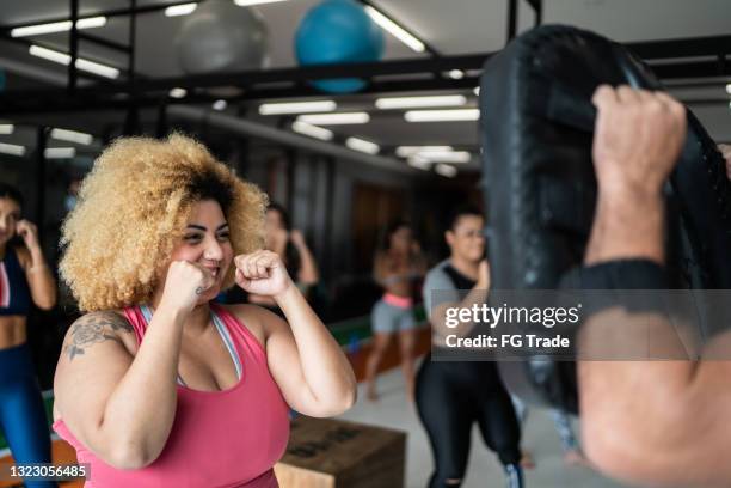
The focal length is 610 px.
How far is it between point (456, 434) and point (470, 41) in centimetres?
364

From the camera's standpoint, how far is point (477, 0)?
4.28 m

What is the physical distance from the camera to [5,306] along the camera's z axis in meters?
2.71

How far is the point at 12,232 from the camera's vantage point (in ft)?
9.36

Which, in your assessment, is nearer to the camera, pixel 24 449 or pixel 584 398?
pixel 584 398

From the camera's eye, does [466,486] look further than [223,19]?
Yes

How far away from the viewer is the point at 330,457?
2.73 metres

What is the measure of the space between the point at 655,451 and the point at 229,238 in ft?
4.09

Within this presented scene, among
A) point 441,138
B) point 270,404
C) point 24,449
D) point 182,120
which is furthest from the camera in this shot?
point 441,138

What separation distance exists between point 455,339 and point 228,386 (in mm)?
834

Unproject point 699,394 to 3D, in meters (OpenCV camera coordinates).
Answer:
(0.24, 0.11, 0.45)

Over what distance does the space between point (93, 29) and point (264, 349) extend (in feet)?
16.0

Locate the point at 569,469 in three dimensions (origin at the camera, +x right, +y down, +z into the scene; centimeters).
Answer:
(129, 143, 390)

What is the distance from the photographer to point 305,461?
2658 millimetres

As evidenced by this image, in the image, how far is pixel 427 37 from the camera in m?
5.16

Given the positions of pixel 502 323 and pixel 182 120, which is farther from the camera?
pixel 182 120

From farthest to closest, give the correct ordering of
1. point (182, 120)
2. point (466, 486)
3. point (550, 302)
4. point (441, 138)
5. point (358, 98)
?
1. point (441, 138)
2. point (182, 120)
3. point (358, 98)
4. point (466, 486)
5. point (550, 302)

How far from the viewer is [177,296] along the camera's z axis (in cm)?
112

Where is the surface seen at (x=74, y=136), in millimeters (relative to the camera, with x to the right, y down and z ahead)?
(-2896, -1064, 6121)

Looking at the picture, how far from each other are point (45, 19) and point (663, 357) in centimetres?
564

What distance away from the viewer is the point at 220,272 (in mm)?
1423

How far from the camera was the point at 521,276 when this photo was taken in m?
0.42

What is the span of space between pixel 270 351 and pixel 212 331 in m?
0.14
